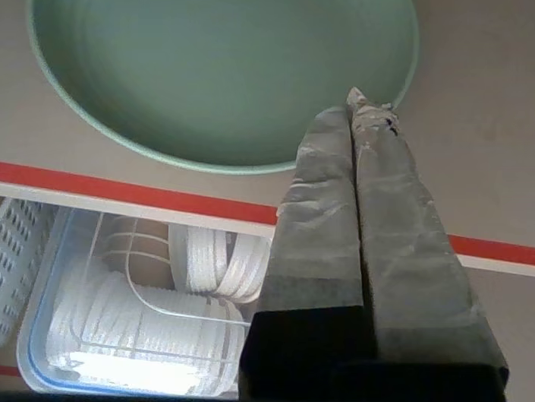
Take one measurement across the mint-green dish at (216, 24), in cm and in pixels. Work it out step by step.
Real span ≈ 20.0 cm
Edges: (28, 4), (418, 47)
Span in pixels = √((418 − 28)² + (47 − 4)²) = 392 px
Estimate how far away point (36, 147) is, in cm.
22.9
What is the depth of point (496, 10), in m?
0.335
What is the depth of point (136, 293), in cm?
40.1
